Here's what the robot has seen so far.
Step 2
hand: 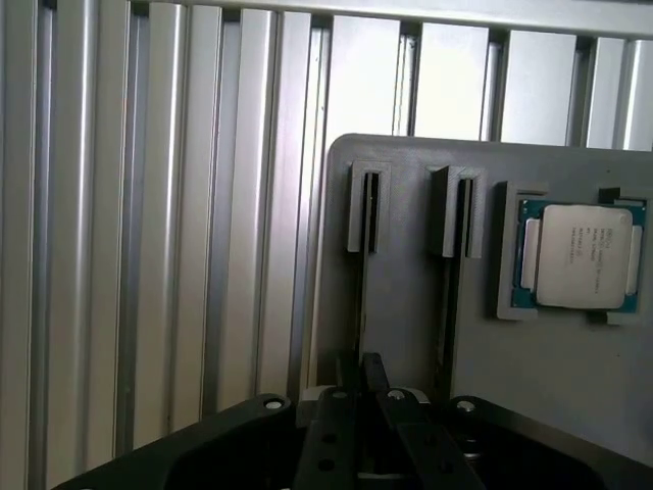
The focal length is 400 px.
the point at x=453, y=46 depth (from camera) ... 17.7 cm
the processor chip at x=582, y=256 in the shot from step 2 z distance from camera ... 16.1 cm
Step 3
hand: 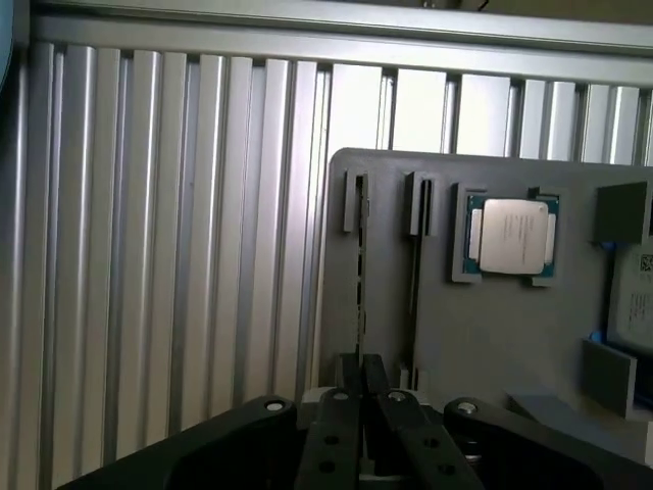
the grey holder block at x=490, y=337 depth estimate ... 24.2 cm
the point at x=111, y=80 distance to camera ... 24.2 cm
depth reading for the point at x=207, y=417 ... 24.9 cm
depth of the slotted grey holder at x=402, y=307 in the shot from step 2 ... 17.5 cm
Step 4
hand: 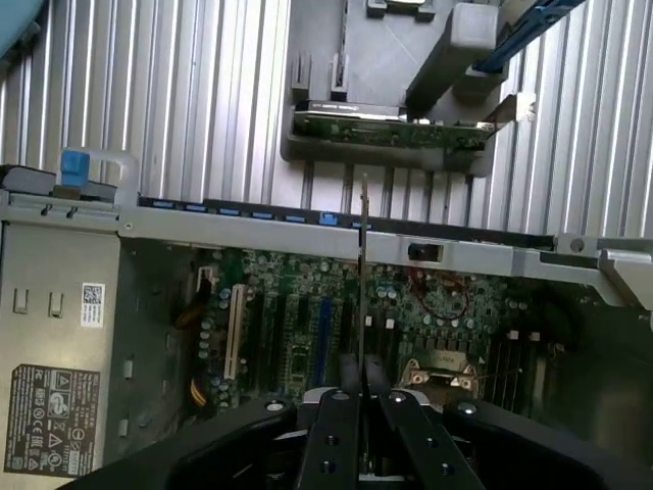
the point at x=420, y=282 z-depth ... 37.8 cm
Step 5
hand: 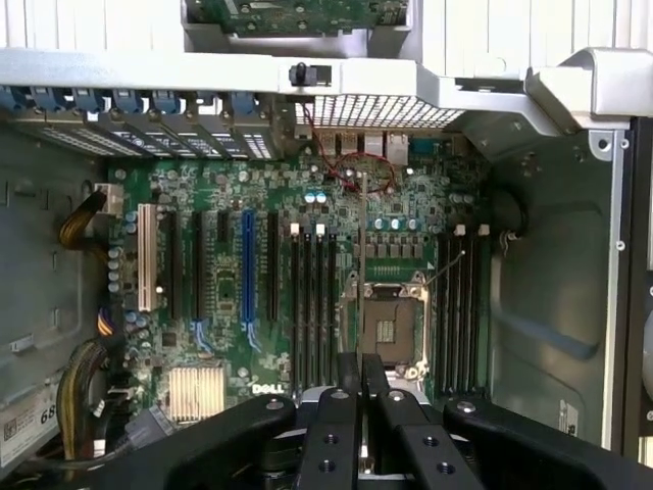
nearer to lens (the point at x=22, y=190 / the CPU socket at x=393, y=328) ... The point at x=22, y=190
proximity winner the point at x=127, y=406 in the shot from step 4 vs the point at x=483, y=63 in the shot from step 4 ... The point at x=127, y=406 in the shot from step 4
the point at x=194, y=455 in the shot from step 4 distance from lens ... 8.1 cm
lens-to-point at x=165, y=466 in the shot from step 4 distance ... 7.6 cm
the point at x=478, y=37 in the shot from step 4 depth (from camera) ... 24.7 cm
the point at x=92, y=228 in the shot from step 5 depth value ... 31.0 cm
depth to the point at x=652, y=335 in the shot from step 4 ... 25.3 cm
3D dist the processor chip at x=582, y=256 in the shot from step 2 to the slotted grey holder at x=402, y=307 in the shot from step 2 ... 7.5 cm
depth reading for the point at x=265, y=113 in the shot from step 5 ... 22.5 cm
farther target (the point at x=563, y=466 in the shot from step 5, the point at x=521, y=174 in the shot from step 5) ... The point at x=521, y=174 in the shot from step 5
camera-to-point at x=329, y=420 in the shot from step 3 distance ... 9.6 cm
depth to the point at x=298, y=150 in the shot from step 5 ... 33.5 cm
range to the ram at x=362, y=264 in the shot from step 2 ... 16.0 cm
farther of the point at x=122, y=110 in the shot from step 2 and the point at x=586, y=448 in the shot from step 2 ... The point at x=122, y=110 in the shot from step 2
